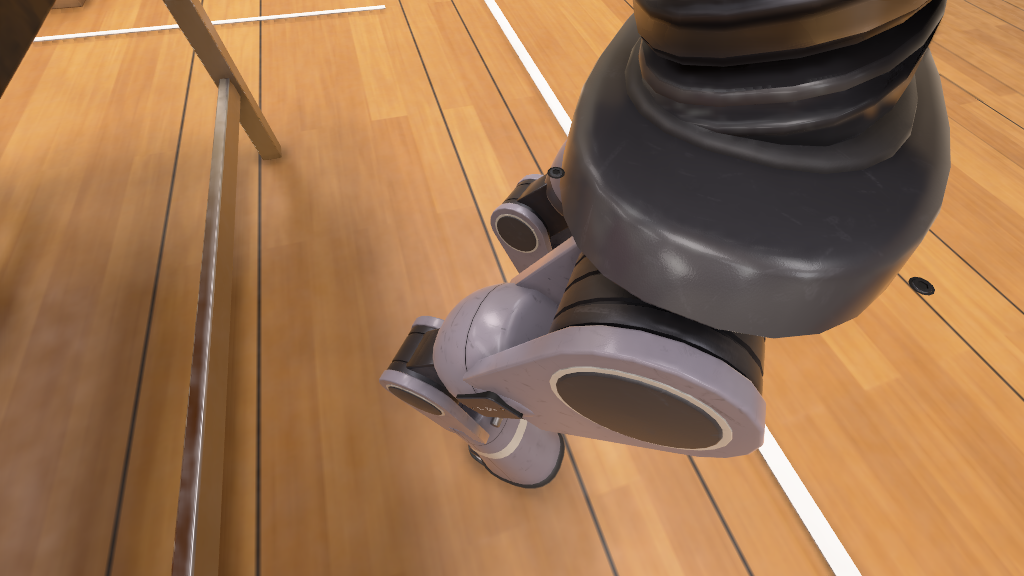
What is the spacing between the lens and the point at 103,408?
86.3 centimetres

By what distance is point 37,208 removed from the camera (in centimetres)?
114.5

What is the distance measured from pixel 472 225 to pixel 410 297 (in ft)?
1.006

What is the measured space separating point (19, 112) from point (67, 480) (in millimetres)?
1444

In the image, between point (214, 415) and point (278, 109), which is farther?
point (278, 109)

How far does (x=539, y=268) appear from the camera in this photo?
30.6 centimetres

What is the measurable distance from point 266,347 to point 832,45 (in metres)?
1.122

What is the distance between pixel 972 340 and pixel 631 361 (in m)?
1.529

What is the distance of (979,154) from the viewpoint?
1.509 m

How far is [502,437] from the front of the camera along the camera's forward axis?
602 mm

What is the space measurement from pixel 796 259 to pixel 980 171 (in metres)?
2.167

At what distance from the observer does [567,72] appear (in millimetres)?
1669

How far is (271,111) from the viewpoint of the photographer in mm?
1433

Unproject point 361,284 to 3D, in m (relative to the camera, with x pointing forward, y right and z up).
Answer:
(1.064, -0.420, 0.010)

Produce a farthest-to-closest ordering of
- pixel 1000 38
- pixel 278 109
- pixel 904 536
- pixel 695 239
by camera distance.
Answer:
1. pixel 1000 38
2. pixel 278 109
3. pixel 904 536
4. pixel 695 239

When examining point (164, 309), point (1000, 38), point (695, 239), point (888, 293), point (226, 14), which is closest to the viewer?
point (695, 239)

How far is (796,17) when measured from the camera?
13.3 cm

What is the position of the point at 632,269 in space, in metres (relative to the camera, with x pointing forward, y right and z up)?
(0.169, 0.053, 0.008)

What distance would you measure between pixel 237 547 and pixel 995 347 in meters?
1.933

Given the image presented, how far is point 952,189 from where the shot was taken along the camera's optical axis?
1.392 meters

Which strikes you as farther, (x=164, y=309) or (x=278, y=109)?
(x=278, y=109)

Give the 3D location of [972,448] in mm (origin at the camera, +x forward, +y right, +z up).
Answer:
(912, 1101, -384)

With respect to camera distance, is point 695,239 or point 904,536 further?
point 904,536
